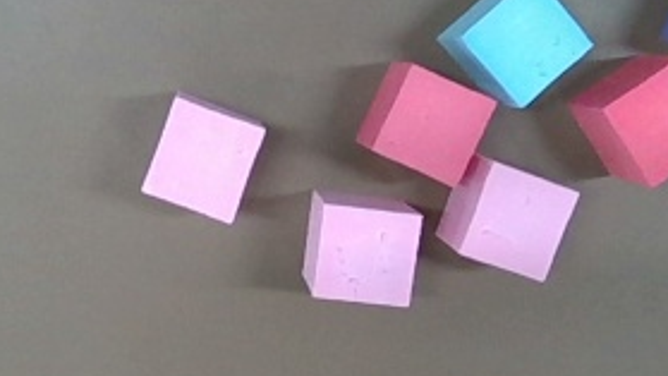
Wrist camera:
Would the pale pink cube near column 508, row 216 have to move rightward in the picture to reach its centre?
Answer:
no
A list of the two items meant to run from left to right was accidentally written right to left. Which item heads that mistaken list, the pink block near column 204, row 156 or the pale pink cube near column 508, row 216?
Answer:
the pale pink cube
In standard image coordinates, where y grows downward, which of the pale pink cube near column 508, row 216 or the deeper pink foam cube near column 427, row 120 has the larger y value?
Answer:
the pale pink cube
